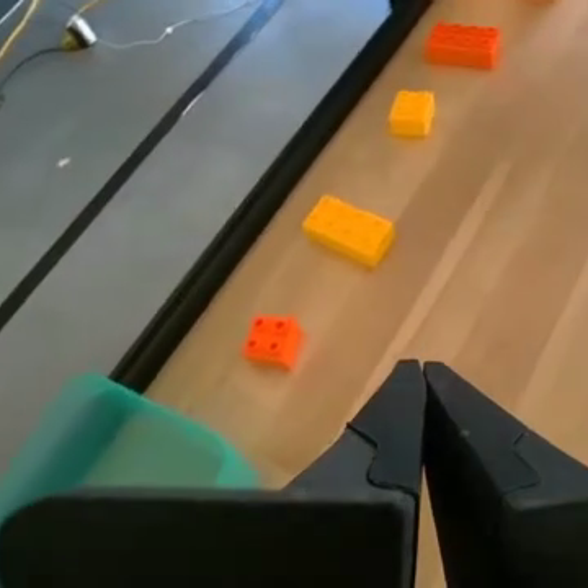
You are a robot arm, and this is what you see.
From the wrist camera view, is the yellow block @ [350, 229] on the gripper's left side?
Yes
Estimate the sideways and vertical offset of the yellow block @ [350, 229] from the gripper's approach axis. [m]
left: 0.026, down: 0.032
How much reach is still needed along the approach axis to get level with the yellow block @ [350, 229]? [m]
0.301
